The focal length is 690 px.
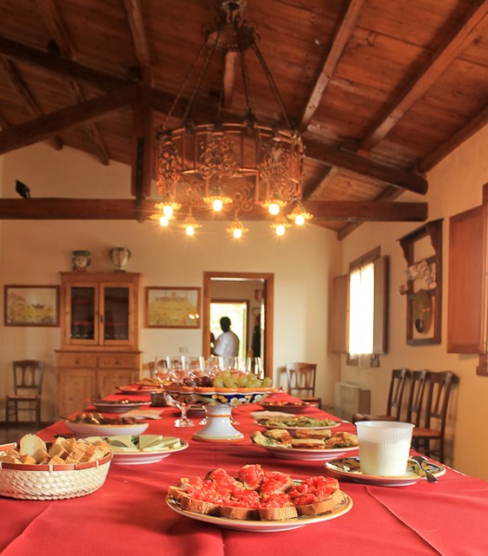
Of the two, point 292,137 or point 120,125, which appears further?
point 120,125

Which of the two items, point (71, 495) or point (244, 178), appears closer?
point (71, 495)

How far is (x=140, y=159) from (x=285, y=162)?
8.43 feet

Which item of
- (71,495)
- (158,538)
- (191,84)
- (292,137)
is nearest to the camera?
(158,538)

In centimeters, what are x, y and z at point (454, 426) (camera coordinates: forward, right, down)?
(497, 152, 108)

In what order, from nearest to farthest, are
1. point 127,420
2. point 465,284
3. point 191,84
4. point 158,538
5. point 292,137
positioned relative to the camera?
point 158,538 → point 127,420 → point 292,137 → point 465,284 → point 191,84

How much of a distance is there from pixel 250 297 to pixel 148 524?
11838mm

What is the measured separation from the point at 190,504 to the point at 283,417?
1.69 meters

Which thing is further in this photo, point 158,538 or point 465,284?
point 465,284

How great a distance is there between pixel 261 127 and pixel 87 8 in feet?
8.54

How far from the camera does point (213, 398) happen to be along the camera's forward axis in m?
2.08

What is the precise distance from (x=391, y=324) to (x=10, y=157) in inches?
208

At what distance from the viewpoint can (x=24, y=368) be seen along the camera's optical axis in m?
8.47

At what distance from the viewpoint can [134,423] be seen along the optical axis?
6.91ft

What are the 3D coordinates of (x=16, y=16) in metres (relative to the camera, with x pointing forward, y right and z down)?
(6.04, -2.00, -2.30)

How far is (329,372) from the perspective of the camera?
8.98 metres

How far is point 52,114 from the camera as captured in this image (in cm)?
645

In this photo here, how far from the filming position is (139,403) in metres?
3.34

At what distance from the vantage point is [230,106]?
6.20 m

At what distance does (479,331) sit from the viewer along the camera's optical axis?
4500mm

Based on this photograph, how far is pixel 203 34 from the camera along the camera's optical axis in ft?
13.8

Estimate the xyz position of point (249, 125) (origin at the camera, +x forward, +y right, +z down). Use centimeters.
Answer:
(370, 3, -82)

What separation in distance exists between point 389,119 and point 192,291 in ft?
13.9
